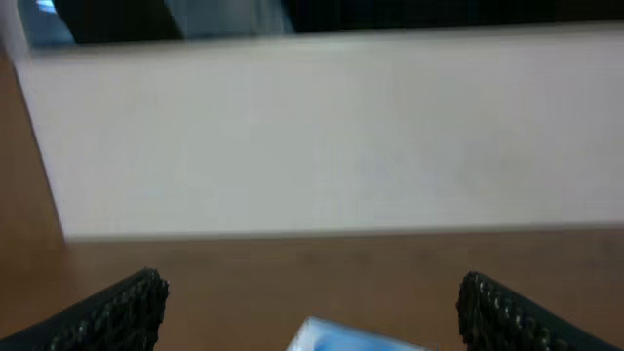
Camera distance of the spot at (223,77), in centimeters? Number only.
56.5

Compare the depth of the spot at (173,123) and the spot at (523,275). Which is farther?
spot at (173,123)

What's the range from the camera to the spot at (350,60), in centimeters? Number only.
55.8

Could you estimate how far the spot at (376,125) is from the camera, in centimeters? Number only.
58.7

Say the depth of the spot at (177,137). Give it in centimeters. Number only.
59.3

